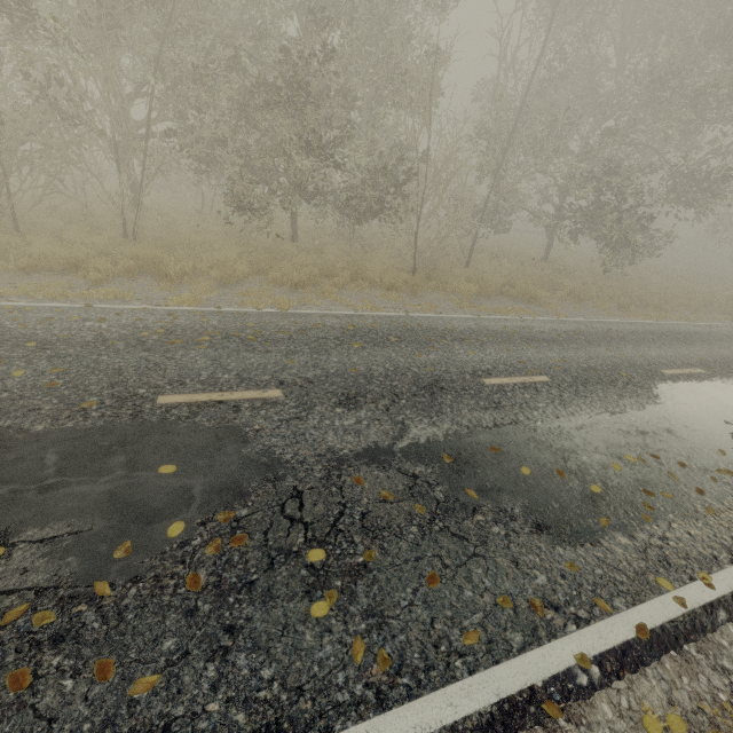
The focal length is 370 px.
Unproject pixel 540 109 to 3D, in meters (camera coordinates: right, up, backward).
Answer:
(7.27, 10.77, -15.35)

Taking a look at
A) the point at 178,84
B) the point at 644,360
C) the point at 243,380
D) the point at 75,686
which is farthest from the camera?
the point at 178,84

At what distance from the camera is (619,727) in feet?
8.27

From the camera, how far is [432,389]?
19.1 feet

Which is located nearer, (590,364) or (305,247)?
(590,364)

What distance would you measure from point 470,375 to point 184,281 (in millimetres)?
7304

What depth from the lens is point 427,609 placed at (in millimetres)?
2861

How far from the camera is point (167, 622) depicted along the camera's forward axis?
2.49m

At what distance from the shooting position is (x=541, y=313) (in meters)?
12.4

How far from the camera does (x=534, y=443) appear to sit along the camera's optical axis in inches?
196

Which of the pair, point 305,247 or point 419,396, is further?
point 305,247

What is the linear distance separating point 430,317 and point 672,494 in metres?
6.07

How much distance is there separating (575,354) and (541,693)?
24.0ft

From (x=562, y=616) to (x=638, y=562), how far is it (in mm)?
1213

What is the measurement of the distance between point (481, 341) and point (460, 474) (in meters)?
4.63

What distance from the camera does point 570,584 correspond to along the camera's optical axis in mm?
3264

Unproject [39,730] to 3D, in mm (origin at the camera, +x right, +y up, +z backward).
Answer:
(-1760, -1957, -1973)

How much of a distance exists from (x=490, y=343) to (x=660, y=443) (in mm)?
3593

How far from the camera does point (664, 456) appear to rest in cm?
526

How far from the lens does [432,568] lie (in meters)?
3.16

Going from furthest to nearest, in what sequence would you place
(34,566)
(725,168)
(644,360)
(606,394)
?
(725,168) > (644,360) > (606,394) > (34,566)

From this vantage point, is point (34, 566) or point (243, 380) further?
point (243, 380)

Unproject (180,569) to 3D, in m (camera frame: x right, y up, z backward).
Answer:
(-1.42, -1.55, -2.80)
